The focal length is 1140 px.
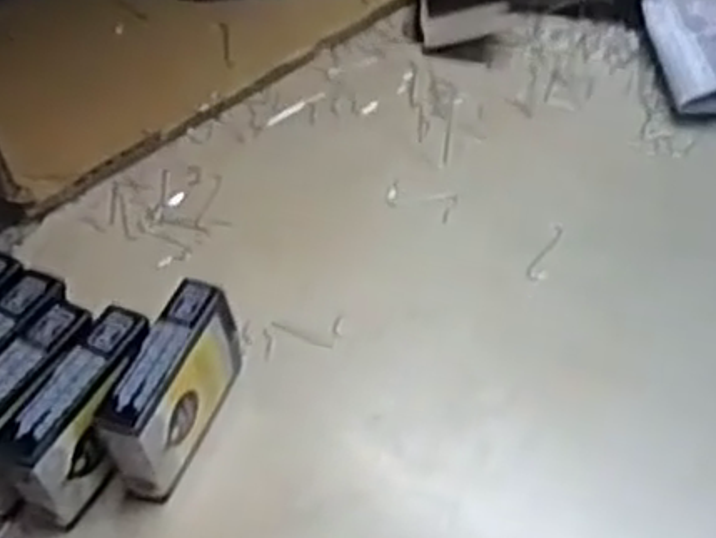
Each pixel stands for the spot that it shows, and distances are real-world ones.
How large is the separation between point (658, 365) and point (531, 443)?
0.07 meters

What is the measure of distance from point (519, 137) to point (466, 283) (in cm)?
9.8

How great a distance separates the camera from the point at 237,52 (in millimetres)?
634

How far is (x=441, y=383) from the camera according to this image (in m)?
0.51

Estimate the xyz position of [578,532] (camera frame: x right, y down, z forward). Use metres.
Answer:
(0.089, 0.106, 0.458)

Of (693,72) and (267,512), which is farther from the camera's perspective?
(693,72)

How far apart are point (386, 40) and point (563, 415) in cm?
25.5

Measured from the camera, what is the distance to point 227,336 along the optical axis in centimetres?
48.9

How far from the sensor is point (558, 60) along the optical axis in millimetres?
626

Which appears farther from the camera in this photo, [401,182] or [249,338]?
[401,182]

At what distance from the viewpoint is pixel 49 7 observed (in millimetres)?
656

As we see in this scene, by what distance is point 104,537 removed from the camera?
1.534 feet

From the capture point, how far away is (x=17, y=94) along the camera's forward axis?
610mm

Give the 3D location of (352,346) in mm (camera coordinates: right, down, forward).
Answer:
(-2, 35, 524)

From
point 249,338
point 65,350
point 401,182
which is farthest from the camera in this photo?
point 401,182

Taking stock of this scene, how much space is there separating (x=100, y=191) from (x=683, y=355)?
294 mm

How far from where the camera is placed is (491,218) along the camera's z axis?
56.1 cm

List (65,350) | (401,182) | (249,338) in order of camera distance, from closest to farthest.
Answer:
(65,350)
(249,338)
(401,182)

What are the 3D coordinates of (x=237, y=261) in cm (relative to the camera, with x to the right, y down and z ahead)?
(-5.8, -0.4, 56.2)

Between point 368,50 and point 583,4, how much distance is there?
12.8cm

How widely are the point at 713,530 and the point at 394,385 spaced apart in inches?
5.82

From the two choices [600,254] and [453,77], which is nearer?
[600,254]

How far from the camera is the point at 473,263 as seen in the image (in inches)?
21.49
